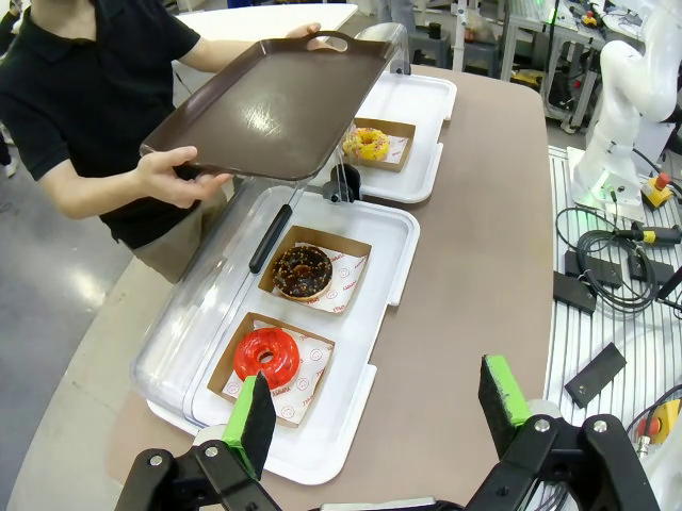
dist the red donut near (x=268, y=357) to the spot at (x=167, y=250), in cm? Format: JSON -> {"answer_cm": 54.6}
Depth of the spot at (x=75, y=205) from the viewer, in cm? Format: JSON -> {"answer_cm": 51.7}
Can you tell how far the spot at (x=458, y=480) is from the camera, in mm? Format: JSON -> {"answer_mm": 430}
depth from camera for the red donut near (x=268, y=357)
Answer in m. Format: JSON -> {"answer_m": 0.517}
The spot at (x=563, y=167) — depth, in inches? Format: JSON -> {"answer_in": 37.0}
